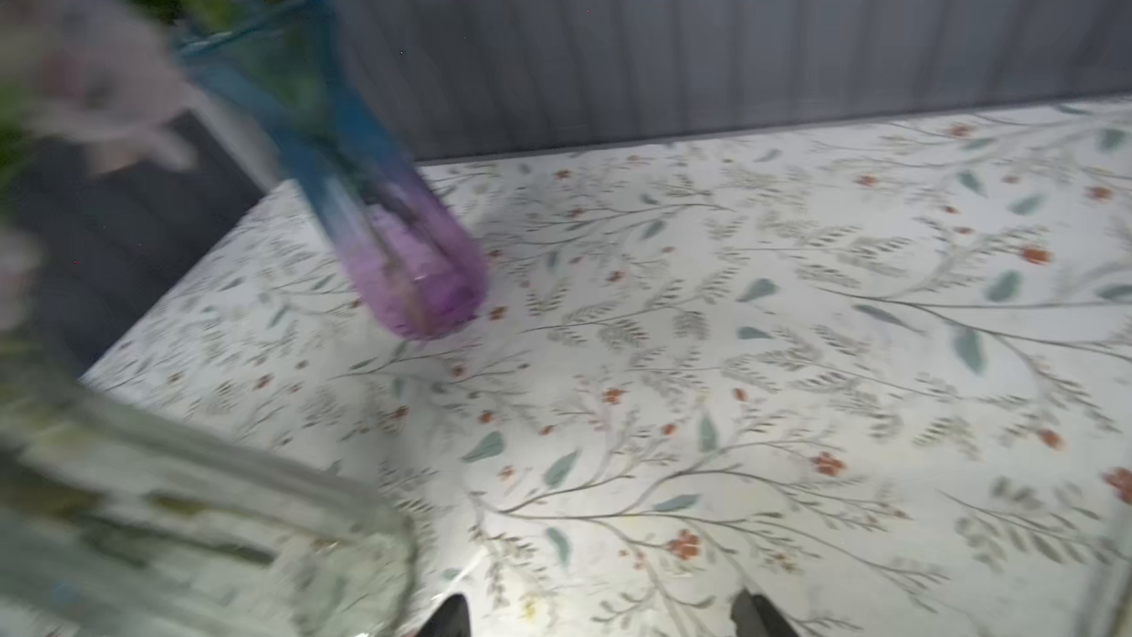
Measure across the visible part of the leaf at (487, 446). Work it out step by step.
Physical span ≈ 3.2 cm
Edge pixels: (461, 460), (503, 439)
Span in pixels = √((503 − 461)² + (460 − 439)²) = 47 px
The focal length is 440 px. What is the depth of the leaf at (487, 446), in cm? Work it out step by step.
Distance = focal length × physical span / span in pixels = 440 × 3.2 / 47 = 30.0 cm
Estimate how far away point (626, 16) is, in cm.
43.8
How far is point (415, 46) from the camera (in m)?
0.521
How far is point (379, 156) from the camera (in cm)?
31.2
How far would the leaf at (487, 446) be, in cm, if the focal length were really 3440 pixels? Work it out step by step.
Distance = focal length × physical span / span in pixels = 3440 × 3.2 / 47 = 234.2 cm
